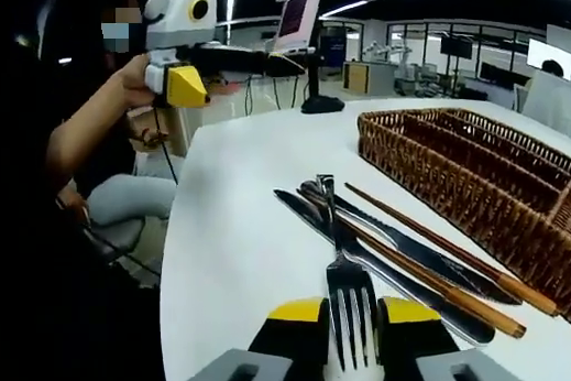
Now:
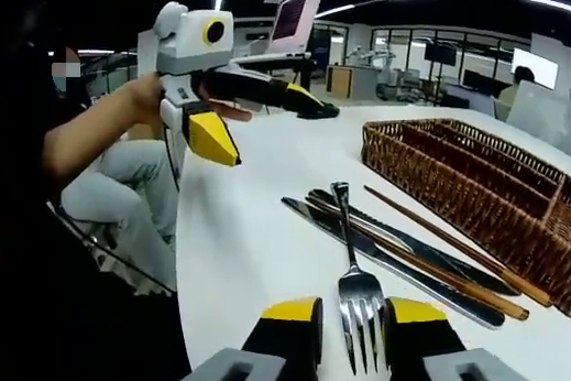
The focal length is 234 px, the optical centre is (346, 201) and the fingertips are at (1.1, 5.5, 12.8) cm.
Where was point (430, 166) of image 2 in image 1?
[422, 155]
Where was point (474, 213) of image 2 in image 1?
[471, 206]
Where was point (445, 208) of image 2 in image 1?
[440, 201]
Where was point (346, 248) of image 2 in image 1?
[333, 245]
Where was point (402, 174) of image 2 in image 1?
[396, 165]
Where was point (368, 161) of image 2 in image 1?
[364, 153]
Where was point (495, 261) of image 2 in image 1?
[492, 263]
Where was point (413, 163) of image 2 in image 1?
[405, 153]
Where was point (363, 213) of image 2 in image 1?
[353, 206]
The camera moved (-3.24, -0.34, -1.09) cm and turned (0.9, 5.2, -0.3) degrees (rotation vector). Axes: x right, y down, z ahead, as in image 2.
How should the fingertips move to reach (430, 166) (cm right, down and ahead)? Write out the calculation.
Same point in image 1: (422, 155)
Lens distortion: small
With the camera's turn undone = (422, 155) rotated by (-0.9, -5.2, 0.3) degrees = (399, 160)
Disparity in x = 399 − 430 = -31 px
Pixels from centre = 399 − 346 = 53 px
Depth = (focal length × move right − pixels from centre × move ahead) / disparity = (234 × (-3.24) − 53 × (-1.09)) / (-31) = (-758.16 − (-57.77)) / (-31) = -700.39 / (-31) = 22.6 cm
Right of the camera ≈ 8.6 cm
Down from the camera ≈ -3.5 cm
From the fingertips = (right, down, depth) − fingertips = (8.6, -3.5, 22.6) − (1.1, 5.5, 12.8) = (7.5, -9.0, 9.8) cm
Would closing now pinch that exact spot? no
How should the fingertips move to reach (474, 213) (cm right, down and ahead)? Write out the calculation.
Same point in image 1: (471, 206)
Lens distortion: too large to triangulate
Estimated depth ≈ 19.9 cm
Right of the camera ≈ 12.2 cm
Down from the camera ≈ 1.1 cm
From the fingertips = (right, down, depth) − fingertips = (12.2, 1.1, 19.9) − (1.1, 5.5, 12.8) = (11.1, -4.4, 7.1) cm
Would closing now pinch that exact spot? no
